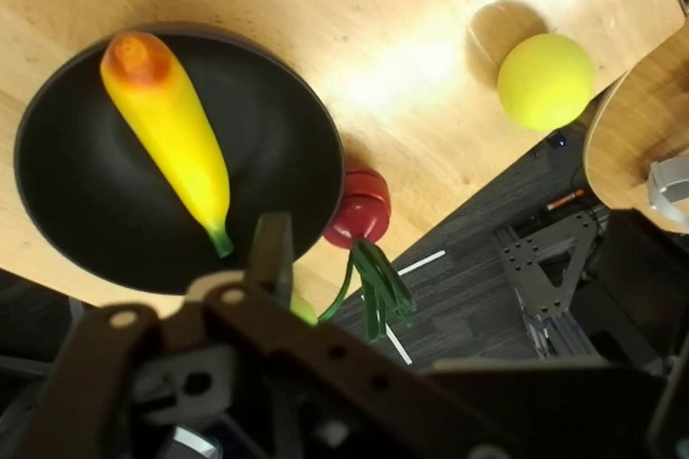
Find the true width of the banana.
3.4 cm.

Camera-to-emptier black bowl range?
32.8 cm.

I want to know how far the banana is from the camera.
27.3 cm.

